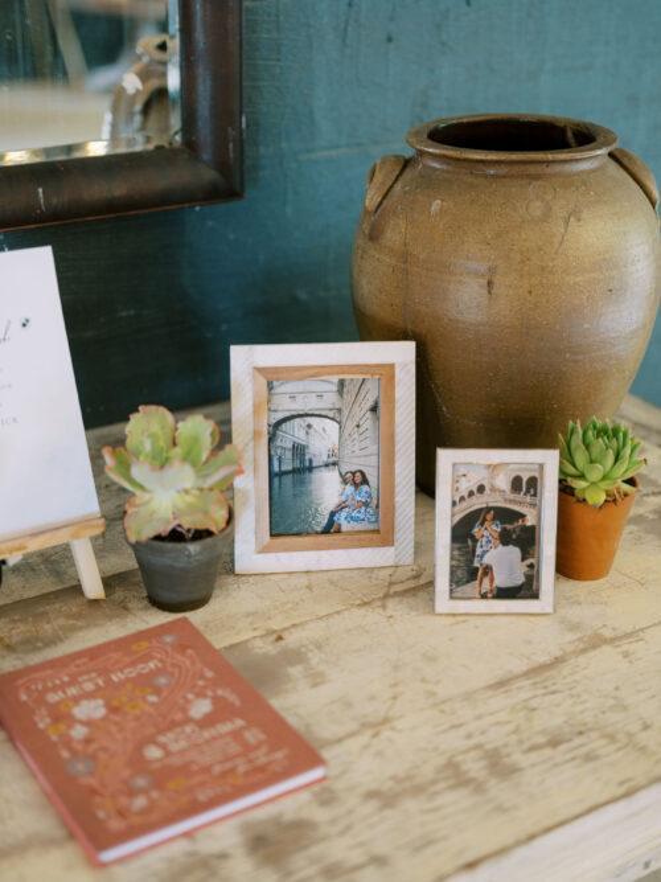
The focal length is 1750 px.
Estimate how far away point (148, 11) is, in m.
2.00
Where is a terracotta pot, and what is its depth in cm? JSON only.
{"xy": [180, 570], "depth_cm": 174.5}
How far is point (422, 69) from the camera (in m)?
2.28
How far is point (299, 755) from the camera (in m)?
1.57
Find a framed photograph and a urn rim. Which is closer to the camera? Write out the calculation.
Framed photograph: pixel (323, 455), depth ~ 185.0 cm
Urn rim: pixel (512, 138), depth ~ 203.9 cm
Depths: 185.0 < 203.9
Closer: framed photograph
